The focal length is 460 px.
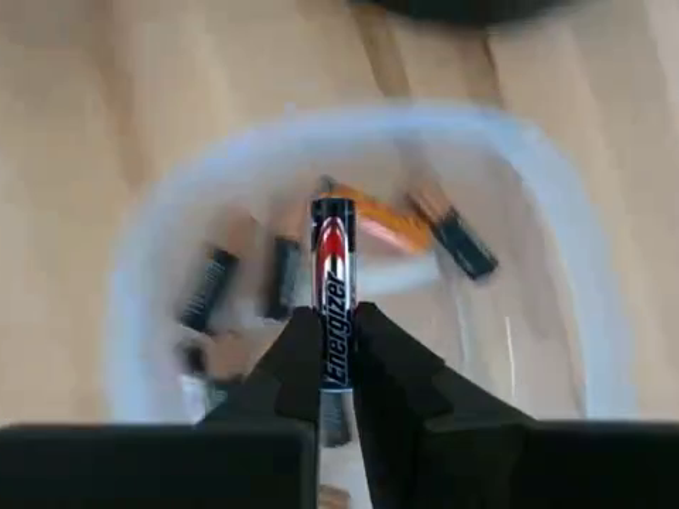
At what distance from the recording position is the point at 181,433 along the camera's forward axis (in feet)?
0.111

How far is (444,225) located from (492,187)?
1.24 inches

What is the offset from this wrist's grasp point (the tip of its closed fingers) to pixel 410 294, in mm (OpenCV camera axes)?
(32, -1, 102)

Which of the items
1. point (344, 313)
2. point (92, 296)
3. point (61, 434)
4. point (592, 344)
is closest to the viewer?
point (61, 434)

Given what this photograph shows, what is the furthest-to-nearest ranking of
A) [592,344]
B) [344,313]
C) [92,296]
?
[592,344] → [92,296] → [344,313]

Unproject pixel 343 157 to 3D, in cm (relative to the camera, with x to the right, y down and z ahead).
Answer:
(0.1, -4.4, 20.9)

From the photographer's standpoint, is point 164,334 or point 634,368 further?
point 634,368

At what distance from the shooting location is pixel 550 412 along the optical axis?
223 millimetres

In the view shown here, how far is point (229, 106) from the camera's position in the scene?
199 millimetres

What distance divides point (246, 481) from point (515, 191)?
0.713 feet

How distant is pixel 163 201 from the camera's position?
7.47 inches

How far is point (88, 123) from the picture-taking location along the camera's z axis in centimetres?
18.5

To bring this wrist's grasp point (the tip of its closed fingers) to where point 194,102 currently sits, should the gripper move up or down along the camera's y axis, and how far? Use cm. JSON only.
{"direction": "up", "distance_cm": 8.5}

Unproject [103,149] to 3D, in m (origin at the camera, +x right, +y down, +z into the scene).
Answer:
(-0.100, -0.045, 0.185)

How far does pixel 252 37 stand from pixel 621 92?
0.607ft

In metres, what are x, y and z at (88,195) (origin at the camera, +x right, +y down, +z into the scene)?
(-0.105, -0.025, 0.183)

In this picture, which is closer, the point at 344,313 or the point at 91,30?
the point at 344,313

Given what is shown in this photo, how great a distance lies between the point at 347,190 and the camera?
0.207m

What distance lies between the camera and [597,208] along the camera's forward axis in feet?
0.775

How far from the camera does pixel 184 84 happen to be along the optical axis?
7.68 inches

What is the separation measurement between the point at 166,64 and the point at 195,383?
0.138 m

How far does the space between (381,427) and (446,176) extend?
0.158 metres

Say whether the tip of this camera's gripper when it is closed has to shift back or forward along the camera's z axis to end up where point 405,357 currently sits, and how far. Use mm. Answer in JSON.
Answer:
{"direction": "back", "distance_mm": 29}

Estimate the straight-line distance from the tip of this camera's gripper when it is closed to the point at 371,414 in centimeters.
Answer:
2.5

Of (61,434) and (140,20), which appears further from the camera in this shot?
(140,20)

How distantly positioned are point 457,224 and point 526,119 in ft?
0.213

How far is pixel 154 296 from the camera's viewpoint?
0.611 ft
